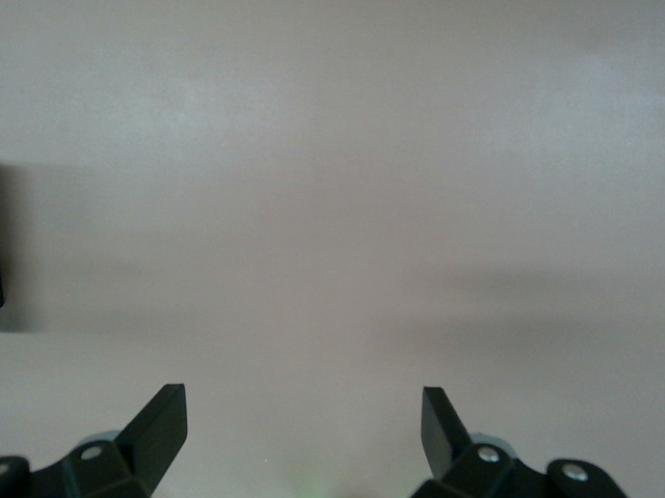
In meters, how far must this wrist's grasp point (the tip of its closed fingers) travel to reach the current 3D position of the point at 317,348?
0.436

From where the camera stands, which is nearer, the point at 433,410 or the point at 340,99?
the point at 433,410

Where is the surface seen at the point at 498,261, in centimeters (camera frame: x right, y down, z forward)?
(22.8, 1.6, 56.0)

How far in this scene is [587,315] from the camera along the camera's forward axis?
568 millimetres

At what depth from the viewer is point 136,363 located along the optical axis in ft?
1.992

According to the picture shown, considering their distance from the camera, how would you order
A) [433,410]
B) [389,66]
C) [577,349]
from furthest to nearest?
[577,349] > [389,66] > [433,410]

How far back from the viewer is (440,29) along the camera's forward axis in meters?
0.511

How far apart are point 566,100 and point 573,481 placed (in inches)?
21.79

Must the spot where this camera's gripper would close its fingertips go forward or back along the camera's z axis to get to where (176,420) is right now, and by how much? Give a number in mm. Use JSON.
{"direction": "back", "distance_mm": 22}

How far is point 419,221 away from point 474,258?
94 mm

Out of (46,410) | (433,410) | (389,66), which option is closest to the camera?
(433,410)

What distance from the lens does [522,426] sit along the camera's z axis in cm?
60.1

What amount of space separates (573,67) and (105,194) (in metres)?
0.652

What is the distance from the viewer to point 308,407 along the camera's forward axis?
610 mm

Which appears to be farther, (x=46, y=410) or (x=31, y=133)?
(x=46, y=410)

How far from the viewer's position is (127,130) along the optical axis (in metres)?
0.546

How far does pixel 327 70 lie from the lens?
0.524 metres

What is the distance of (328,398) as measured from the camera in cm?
60.6

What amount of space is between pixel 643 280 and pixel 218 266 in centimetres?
59.9

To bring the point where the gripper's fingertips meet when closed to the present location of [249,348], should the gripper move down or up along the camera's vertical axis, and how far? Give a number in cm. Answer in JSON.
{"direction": "down", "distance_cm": 8.5}

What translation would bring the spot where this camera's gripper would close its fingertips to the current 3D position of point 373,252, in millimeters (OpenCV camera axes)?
(64, -57, 400)

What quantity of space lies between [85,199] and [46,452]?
16.49 inches

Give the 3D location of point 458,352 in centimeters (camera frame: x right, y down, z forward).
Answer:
(18.0, 14.8, 58.5)

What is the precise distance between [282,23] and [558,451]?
0.732 meters

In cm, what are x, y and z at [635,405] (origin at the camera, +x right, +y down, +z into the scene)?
(44.3, 22.9, 58.8)

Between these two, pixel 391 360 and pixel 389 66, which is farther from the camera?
pixel 391 360

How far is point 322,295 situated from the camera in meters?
0.577
